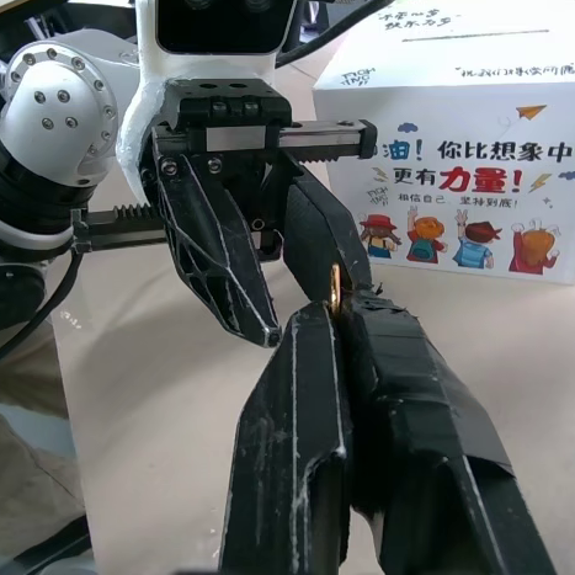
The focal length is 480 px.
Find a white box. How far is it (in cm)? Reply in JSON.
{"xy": [495, 110], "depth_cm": 25.5}
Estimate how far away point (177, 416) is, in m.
0.32
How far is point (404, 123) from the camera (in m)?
0.28
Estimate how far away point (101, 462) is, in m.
0.31
